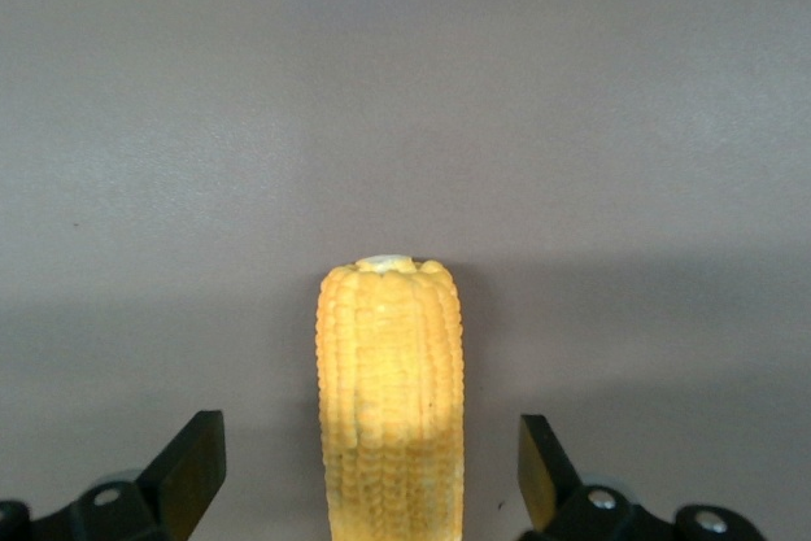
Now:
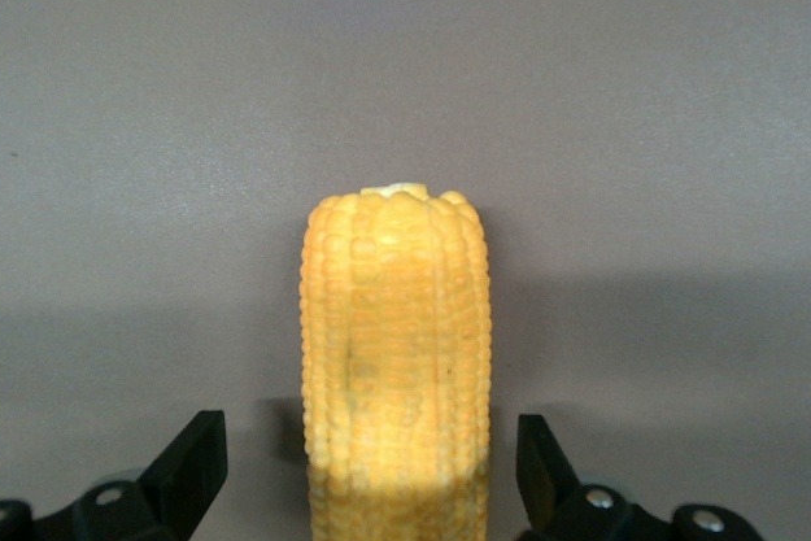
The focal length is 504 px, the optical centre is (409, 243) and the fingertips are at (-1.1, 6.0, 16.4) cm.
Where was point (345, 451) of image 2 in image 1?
[353, 465]
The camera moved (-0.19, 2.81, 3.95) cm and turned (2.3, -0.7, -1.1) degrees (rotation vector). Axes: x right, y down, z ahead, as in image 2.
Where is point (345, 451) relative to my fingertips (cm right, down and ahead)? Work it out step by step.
Same point in image 1: (353, 465)
Lens distortion: small
Corrected for the turn = (353, 465) rotated by (-2.3, 0.7, 1.1) degrees = (354, 488)
Disparity in y = 488 - 451 = 37 px
Pixels from centre = 488 - 243 = 245 px
Depth = (focal length · move down - pixels from centre · move ahead) / disparity = (504 · 2.81 - 245 · 3.95) / 37 = (1416.24 - 967.75) / 37 = 448.49 / 37 = 12.1 cm
Right of the camera = (x - centre x) · depth / focal length = (345 - 409) · 12.1 / 504 = -1.5 cm
Down from the camera = (y - centre y) · depth / focal length = (451 - 243) · 12.1 / 504 = 5.0 cm
From the fingertips = (right, down, depth) - fingertips = (-1.5, 5.0, 12.1) - (-1.1, 6.0, 16.4) = (-0.4, -1.0, -4.3) cm
Between the fingers? maybe
